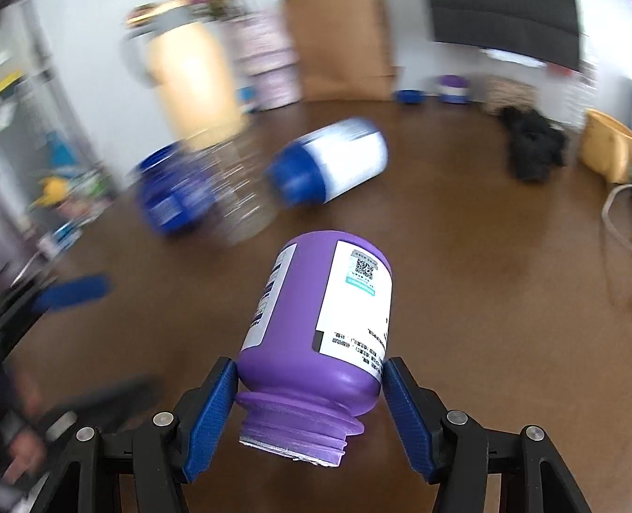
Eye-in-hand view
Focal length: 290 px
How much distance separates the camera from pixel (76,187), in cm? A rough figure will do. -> 122 cm.
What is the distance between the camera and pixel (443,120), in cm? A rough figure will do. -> I'd say 39 cm.
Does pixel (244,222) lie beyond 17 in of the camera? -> nope
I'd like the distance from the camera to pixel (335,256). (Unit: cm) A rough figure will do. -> I'd estimate 12 cm.
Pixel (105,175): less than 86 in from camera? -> yep
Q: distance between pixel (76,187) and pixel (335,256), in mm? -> 1834 mm
